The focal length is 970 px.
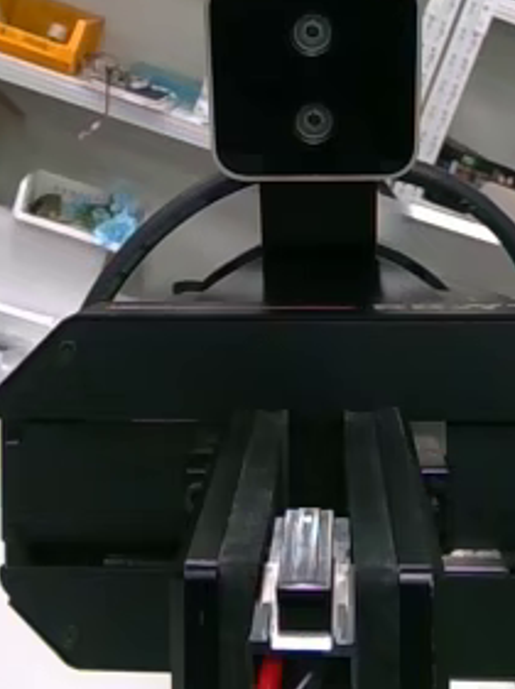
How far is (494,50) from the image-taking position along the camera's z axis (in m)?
2.756

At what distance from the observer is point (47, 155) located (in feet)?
8.663

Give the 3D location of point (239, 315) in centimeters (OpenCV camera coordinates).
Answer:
(-0.3, -0.5, 16.6)

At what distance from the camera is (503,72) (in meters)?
2.782

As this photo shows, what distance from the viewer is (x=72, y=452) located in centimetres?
17.1

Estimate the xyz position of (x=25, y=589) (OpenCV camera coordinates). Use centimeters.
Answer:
(-3.9, 4.1, 17.2)

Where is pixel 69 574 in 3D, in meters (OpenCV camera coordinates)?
(-0.032, 0.038, 0.170)

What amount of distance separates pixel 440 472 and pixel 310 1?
0.093 metres

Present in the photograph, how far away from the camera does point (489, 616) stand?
164mm

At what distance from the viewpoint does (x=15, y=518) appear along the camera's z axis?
17.4cm

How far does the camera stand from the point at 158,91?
8.342 ft

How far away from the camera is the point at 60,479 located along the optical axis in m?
0.172

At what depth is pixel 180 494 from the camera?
0.168 metres
